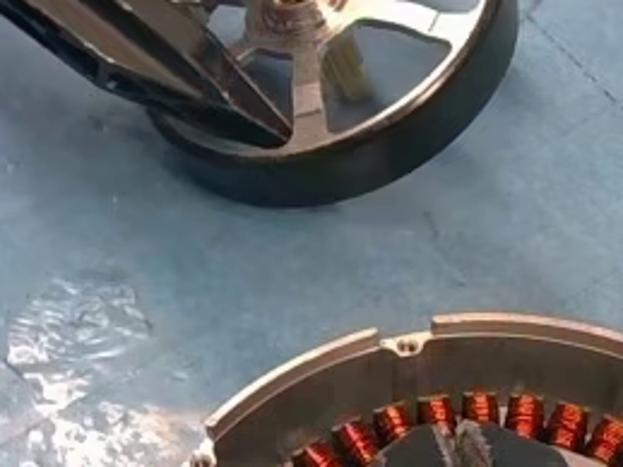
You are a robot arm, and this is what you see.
Between the spot at column 448, row 400 and the spot at column 143, row 410, the lens is nearest to the spot at column 448, row 400.
The estimated depth of the spot at column 186, row 340 from the camera is 19 cm.
Along the camera's viewing axis, the spot at column 244, row 157 is 20 cm out.
The spot at column 381, row 193 has a depth from the camera of 21 cm.
From where the picture was taken, the spot at column 347, row 51 is about 21 cm away.
